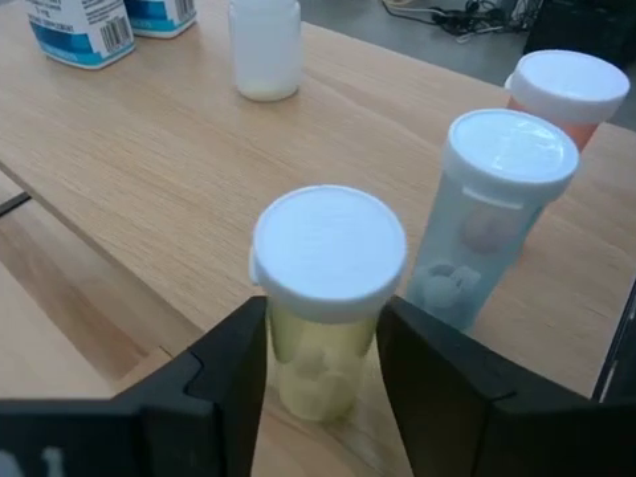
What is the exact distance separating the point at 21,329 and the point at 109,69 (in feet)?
0.61

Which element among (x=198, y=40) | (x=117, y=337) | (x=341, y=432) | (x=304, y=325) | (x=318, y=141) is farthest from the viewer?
(x=117, y=337)

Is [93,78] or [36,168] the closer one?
[36,168]

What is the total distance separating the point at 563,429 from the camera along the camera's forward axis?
0.155ft

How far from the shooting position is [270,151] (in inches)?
7.42

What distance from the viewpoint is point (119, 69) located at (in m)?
0.23

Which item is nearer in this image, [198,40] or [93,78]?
[93,78]

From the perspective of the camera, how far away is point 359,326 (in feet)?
0.29

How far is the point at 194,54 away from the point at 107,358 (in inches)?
7.79

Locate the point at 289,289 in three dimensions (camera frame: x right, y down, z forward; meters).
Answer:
(-0.005, 0.010, 0.081)

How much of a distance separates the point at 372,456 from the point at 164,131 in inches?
6.23

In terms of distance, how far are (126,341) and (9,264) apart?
0.414 ft

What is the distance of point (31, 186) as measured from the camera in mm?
165

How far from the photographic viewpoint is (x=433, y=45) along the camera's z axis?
2205 mm

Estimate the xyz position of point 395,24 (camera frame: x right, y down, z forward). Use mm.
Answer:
(408, -1141, 2348)

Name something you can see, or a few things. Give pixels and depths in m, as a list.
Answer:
- white cap (330, 249): 0.087 m

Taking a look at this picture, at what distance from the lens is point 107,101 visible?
20.9cm

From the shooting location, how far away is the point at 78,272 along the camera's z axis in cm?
31.6
